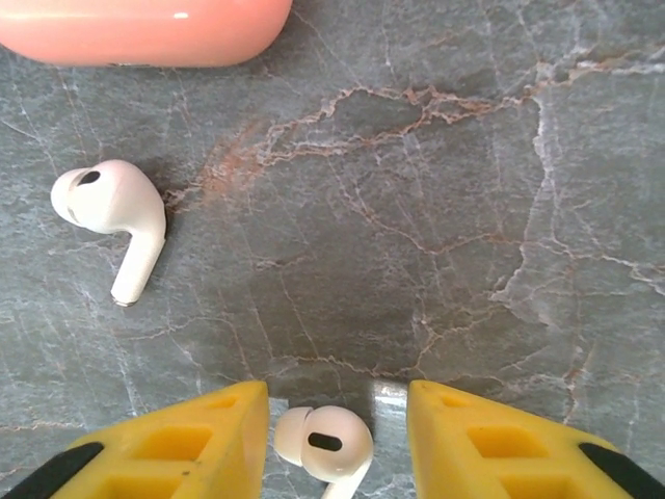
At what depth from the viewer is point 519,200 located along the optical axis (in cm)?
7.8

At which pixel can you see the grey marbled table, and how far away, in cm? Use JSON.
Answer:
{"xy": [468, 208], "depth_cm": 8.0}

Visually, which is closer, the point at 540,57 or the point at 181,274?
the point at 540,57

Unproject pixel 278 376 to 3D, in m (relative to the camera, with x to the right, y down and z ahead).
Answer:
(-0.014, 0.031, 0.097)

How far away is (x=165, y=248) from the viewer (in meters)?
0.09

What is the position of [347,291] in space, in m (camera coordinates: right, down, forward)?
(0.002, 0.010, 0.089)

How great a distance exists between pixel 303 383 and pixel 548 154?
72mm

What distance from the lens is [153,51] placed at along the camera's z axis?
2.69 inches

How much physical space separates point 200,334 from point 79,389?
43 mm

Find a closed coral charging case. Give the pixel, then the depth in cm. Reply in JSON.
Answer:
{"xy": [145, 26], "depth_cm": 6.4}

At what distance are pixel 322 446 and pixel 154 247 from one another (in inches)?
2.22

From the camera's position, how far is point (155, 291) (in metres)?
0.10

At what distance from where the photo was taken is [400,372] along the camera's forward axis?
0.09 m

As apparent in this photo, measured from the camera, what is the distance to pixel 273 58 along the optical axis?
0.258ft

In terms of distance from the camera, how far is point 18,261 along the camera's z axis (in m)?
0.10

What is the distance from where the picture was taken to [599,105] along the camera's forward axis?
0.233 ft

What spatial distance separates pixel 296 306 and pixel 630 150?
2.82 inches

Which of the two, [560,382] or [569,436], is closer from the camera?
[569,436]
